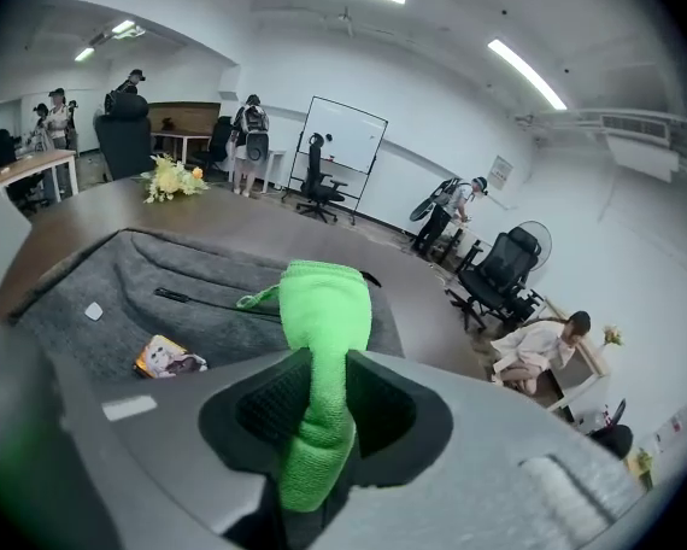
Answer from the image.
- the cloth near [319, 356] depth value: 0.10 m
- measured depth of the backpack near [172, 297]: 0.15 m
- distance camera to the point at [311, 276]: 0.12 m
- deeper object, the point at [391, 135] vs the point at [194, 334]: the point at [391, 135]
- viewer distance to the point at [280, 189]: 2.97 m
